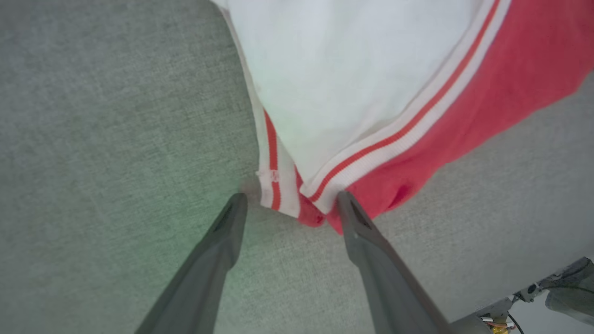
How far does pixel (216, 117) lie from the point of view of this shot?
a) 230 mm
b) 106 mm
b)
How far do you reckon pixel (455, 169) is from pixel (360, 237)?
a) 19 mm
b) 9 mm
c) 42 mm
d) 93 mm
d)
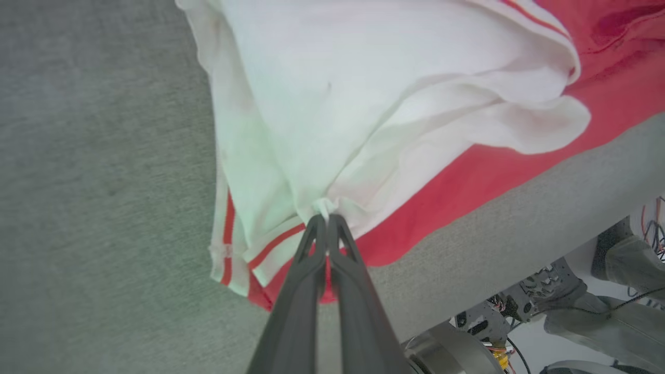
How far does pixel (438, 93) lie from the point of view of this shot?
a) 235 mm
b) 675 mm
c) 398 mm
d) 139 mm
d)
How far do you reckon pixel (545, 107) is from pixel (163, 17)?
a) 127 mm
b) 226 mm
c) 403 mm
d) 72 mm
b)
